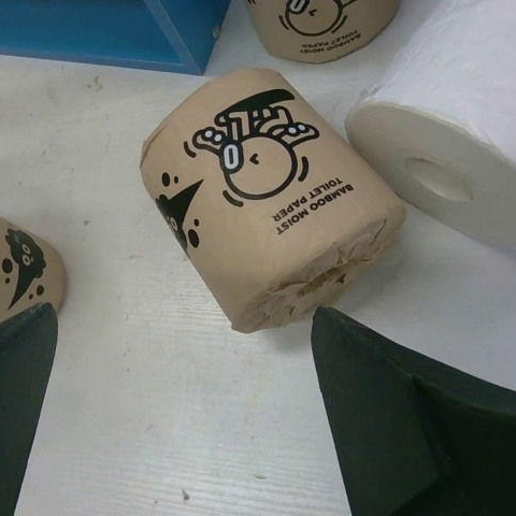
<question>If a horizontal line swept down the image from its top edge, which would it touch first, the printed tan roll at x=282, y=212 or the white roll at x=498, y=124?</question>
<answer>The white roll.</answer>
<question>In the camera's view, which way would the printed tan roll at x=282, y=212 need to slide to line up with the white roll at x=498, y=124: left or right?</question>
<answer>Right.</answer>
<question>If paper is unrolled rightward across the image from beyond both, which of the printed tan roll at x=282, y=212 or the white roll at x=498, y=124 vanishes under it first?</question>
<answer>The printed tan roll.</answer>
